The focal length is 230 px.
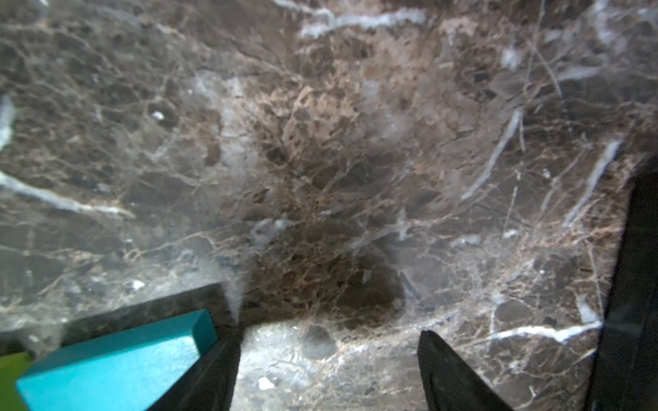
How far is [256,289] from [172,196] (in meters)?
0.05

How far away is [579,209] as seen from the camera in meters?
0.11

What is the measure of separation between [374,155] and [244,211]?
0.186 ft

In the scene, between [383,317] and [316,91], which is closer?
[316,91]

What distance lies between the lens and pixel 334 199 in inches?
3.79

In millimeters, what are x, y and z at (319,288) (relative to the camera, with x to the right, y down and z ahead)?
(-3, 32, 103)

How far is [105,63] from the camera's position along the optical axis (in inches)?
3.09

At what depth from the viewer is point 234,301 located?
3.89 inches

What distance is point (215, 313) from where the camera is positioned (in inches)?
3.89

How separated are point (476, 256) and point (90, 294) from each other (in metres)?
0.17

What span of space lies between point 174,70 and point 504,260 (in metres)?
0.16

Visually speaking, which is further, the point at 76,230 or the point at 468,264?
the point at 468,264

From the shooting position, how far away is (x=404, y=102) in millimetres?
93

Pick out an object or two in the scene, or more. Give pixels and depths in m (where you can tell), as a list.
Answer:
- teal block [107,363]: 0.082 m
- green block [11,377]

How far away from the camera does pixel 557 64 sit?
0.319 ft

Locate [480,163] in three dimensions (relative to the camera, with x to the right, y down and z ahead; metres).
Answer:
(0.068, -0.020, 0.101)

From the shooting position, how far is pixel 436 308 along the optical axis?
11.1 centimetres
